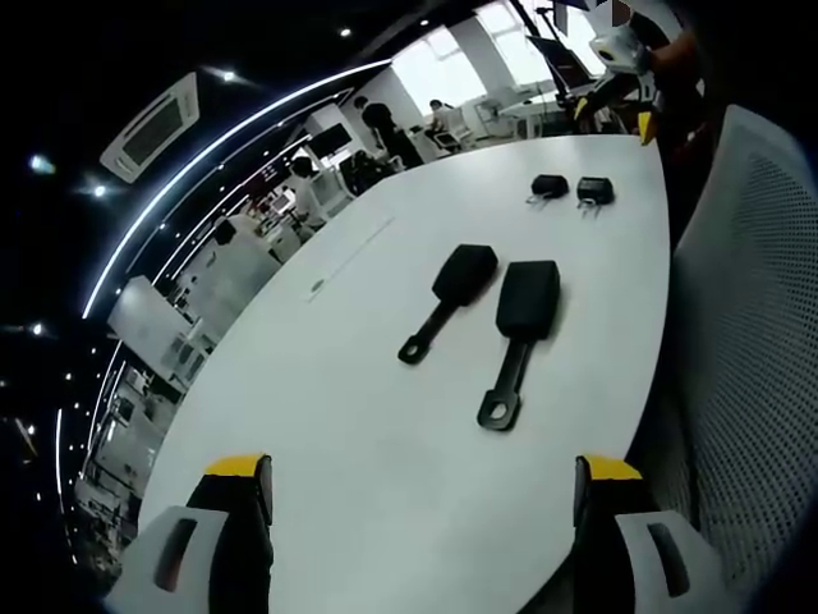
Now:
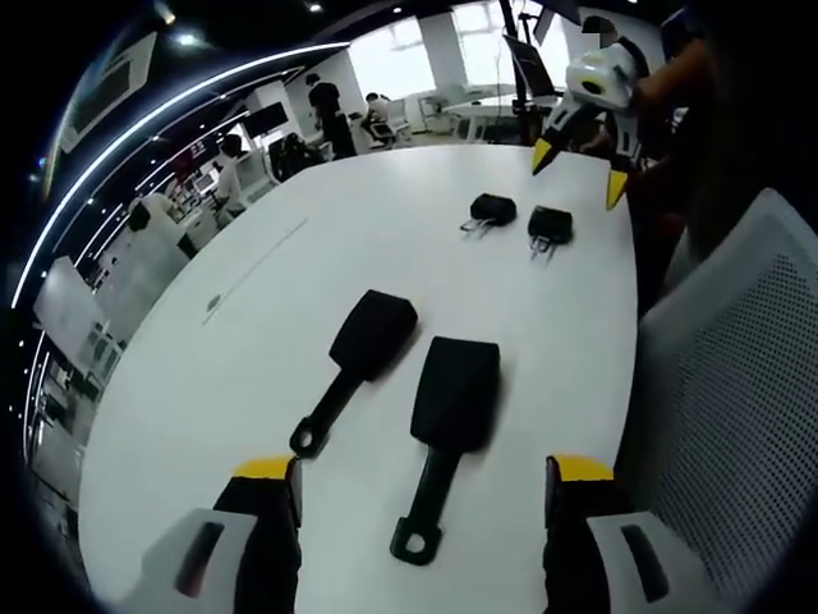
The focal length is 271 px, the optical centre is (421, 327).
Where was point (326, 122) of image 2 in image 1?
[386, 139]
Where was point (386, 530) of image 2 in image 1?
[475, 403]
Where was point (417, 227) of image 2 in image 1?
[491, 207]
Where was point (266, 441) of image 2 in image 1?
[375, 363]
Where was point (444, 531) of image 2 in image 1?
[523, 399]
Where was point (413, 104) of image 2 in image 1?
[470, 111]
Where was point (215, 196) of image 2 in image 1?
[293, 214]
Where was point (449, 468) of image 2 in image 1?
[525, 352]
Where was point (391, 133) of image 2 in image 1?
[456, 142]
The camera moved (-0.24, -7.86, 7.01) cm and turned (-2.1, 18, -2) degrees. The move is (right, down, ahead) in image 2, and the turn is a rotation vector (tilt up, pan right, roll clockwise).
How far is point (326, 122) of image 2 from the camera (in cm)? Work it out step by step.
Match in image 1: (386, 139)
Lens distortion: too large to triangulate
Depth: about 241.1 cm
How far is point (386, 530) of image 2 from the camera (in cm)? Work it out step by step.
Match in image 1: (475, 403)
Lens distortion: too large to triangulate
Depth: about 14.5 cm
